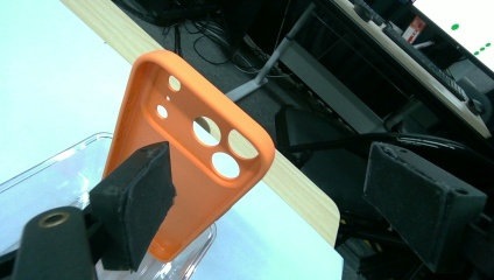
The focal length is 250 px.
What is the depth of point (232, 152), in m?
0.124
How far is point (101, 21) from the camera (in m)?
0.364
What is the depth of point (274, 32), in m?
1.633
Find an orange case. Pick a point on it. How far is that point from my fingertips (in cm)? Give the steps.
Where the fingertips would meet: pixel (266, 154), depth ≈ 11.2 cm
Orange case: pixel (167, 84), depth ≈ 11.9 cm
Forward = object depth - fingertip depth = 11.9 - 11.2 = 0.7 cm
Right of the fingertips ≈ -4.6 cm
Down from the fingertips ≈ -3.2 cm
Distance = √(forward² + right² + down²) = √(0.7² + (-4.6)² + (-3.2)²) = 5.6 cm
